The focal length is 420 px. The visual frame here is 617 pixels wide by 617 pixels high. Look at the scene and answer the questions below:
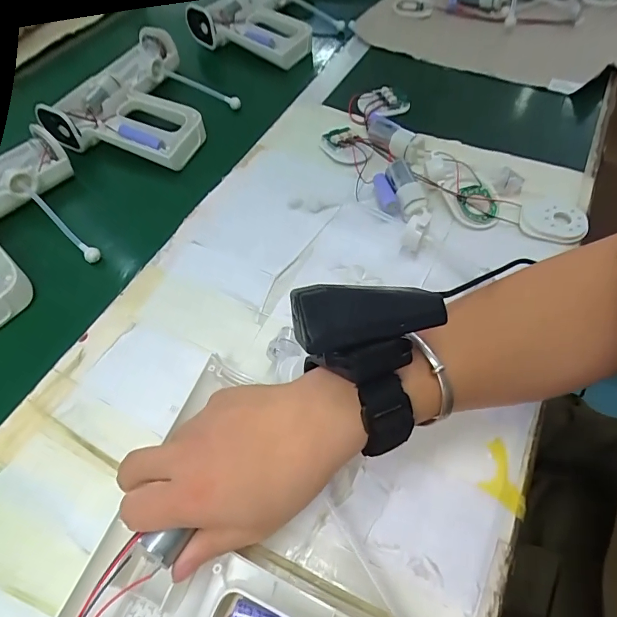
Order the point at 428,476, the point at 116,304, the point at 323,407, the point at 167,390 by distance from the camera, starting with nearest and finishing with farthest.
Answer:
the point at 323,407, the point at 428,476, the point at 167,390, the point at 116,304

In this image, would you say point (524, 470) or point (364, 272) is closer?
point (524, 470)

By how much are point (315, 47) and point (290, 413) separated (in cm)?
70.2

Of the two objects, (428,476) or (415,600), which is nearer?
(415,600)

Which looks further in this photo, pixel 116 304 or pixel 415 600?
pixel 116 304

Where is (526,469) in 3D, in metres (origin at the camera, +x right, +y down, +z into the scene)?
(0.145, 0.107, 0.277)

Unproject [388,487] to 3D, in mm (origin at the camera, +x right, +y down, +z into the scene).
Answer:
(51, 115, 269)

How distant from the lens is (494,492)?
0.268 meters

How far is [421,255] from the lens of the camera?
0.376 meters

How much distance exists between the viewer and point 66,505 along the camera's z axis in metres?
0.272

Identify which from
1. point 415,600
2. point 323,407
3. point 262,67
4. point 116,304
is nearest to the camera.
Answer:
point 323,407

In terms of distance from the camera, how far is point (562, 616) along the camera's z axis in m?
0.279

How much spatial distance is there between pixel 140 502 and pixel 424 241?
0.291 metres

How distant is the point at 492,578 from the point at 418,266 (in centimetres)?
23.5

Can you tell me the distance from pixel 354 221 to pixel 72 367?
0.882 feet

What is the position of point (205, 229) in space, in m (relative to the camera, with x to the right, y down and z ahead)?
(-0.095, -0.073, 0.392)

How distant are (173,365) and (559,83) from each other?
1.846ft

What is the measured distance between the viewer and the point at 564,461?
0.355m

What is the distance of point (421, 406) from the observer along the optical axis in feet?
0.722

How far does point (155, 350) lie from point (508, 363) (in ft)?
0.843

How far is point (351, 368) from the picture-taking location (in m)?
0.193

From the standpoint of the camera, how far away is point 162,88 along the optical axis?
576 millimetres

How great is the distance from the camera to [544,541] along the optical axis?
0.315m
